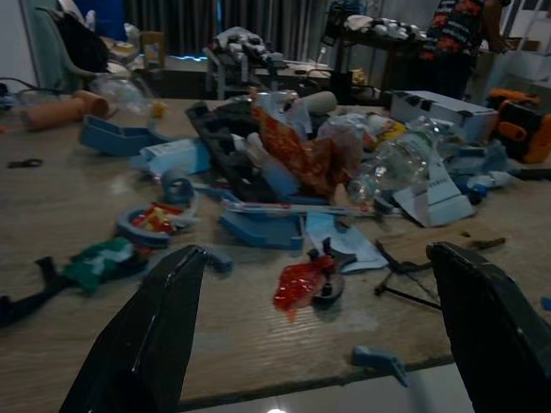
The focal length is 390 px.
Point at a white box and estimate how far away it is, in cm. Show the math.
Position in the image: (477, 120)
Edges: (392, 101), (491, 128)
Size in the image = √((491 − 392)² + (128 − 101)²) = 103 px
True size ≈ 20.0 cm
Depth = focal length × true size / size in the image = 390 × 20.0 / 103 = 75.7 cm
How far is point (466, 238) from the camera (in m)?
0.41
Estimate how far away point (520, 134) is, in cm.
68.9
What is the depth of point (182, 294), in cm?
9.0
